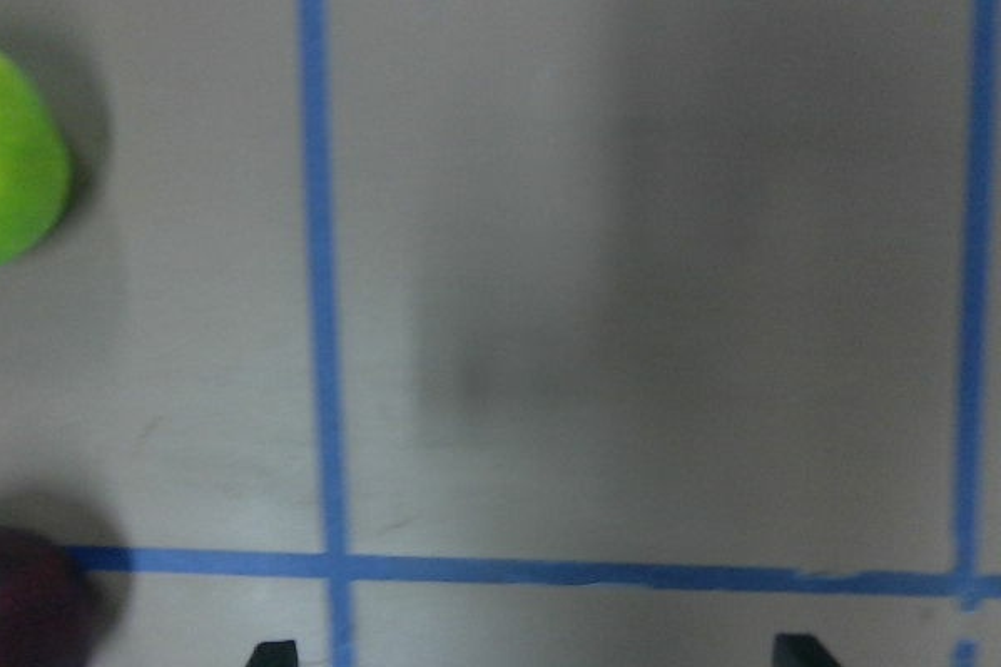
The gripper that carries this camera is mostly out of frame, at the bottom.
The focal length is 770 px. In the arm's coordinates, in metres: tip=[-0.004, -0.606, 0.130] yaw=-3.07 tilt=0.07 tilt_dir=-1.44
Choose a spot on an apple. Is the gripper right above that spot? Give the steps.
Apple: pixel (0, 154)
Going straight down, the gripper lands at: (508, 512)
Gap right in the image ≈ -0.161 m
Gap up in the image ≈ 0.129 m
Image right, in the arm's axes = (cos(yaw), sin(yaw)) = (cos(-3.07), sin(-3.07)) = (-0.997, -0.072)
Image up, in the arm's axes = (-sin(yaw), cos(yaw)) = (0.072, -0.997)
Move = gap right × image right + gap up × image up = -0.161 × (-0.997, -0.072) + 0.129 × (0.072, -0.997) = (0.170, -0.117) m
Target = tip + move = (-0.004, -0.606) + (0.170, -0.117) = (0.166, -0.723) m
Distance to move = √(0.170² + (-0.117)²) = 0.206 m
Lined up (within 0.02 m)? 0.206 ≥ 0.02, so no
